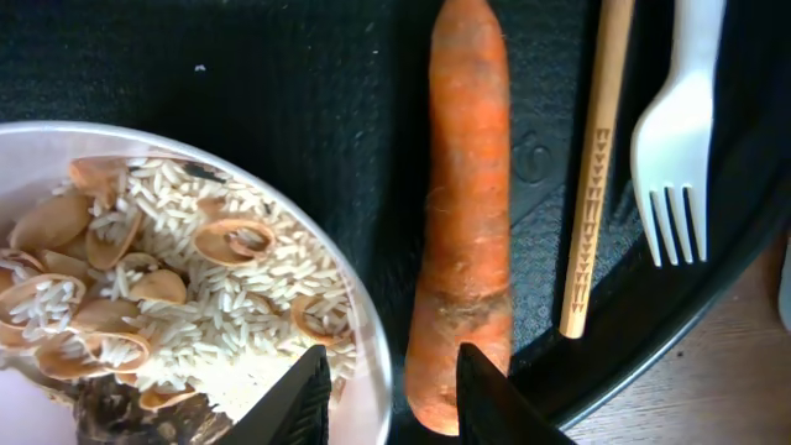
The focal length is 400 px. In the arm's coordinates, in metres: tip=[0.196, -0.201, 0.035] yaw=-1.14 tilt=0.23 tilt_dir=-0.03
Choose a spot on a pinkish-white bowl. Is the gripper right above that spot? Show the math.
Pinkish-white bowl: at (371, 370)
Spot straight below the gripper: (390, 352)
Gap right in the image ≈ -0.005 m
Gap up in the image ≈ -0.006 m
Image right, in the arm's axes = (cos(yaw), sin(yaw)) = (cos(-1.14), sin(-1.14)) = (0.418, -0.909)
Image up, in the arm's axes = (-sin(yaw), cos(yaw)) = (0.909, 0.418)
Move = gap right × image right + gap up × image up = -0.005 × (0.418, -0.909) + (-0.006) × (0.909, 0.418) = (-0.008, 0.002) m
Goal = tip + move = (0.196, -0.201) + (-0.008, 0.002) = (0.188, -0.199) m
Length of the move = √((-0.008)² + 0.002²) = 0.008 m
Lined up (within 0.02 m)? 0.008 < 0.02, so yes
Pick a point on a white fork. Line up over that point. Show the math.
White fork: at (676, 137)
Spot straight below the gripper: (390, 352)
Gap right in the image ≈ 0.091 m
Gap up in the image ≈ 0.053 m
Image right, in the arm's axes = (cos(yaw), sin(yaw)) = (cos(-1.14), sin(-1.14)) = (0.418, -0.909)
Image up, in the arm's axes = (-sin(yaw), cos(yaw)) = (0.909, 0.418)
Move = gap right × image right + gap up × image up = 0.091 × (0.418, -0.909) + 0.053 × (0.909, 0.418) = (0.086, -0.061) m
Goal = tip + move = (0.196, -0.201) + (0.086, -0.061) = (0.282, -0.262) m
Length of the move = √(0.086² + (-0.061)²) = 0.105 m
Already lined up (within 0.02 m)? 0.105 ≥ 0.02, so no
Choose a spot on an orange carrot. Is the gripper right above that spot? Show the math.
Orange carrot: at (464, 210)
Spot straight below the gripper: (390, 352)
Gap right in the image ≈ 0.021 m
Gap up in the image ≈ 0.033 m
Image right, in the arm's axes = (cos(yaw), sin(yaw)) = (cos(-1.14), sin(-1.14)) = (0.418, -0.909)
Image up, in the arm's axes = (-sin(yaw), cos(yaw)) = (0.909, 0.418)
Move = gap right × image right + gap up × image up = 0.021 × (0.418, -0.909) + 0.033 × (0.909, 0.418) = (0.039, -0.005) m
Goal = tip + move = (0.196, -0.201) + (0.039, -0.005) = (0.235, -0.206) m
Length of the move = √(0.039² + (-0.005)²) = 0.039 m
Lined up (within 0.02 m)? 0.039 ≥ 0.02, so no
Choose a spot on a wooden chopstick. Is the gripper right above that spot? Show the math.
Wooden chopstick: at (596, 173)
Spot straight below the gripper: (390, 352)
Gap right in the image ≈ 0.066 m
Gap up in the image ≈ 0.041 m
Image right, in the arm's axes = (cos(yaw), sin(yaw)) = (cos(-1.14), sin(-1.14)) = (0.418, -0.909)
Image up, in the arm's axes = (-sin(yaw), cos(yaw)) = (0.909, 0.418)
Move = gap right × image right + gap up × image up = 0.066 × (0.418, -0.909) + 0.041 × (0.909, 0.418) = (0.065, -0.043) m
Goal = tip + move = (0.196, -0.201) + (0.065, -0.043) = (0.261, -0.244) m
Length of the move = √(0.065² + (-0.043)²) = 0.078 m
Lined up (within 0.02 m)? 0.078 ≥ 0.02, so no
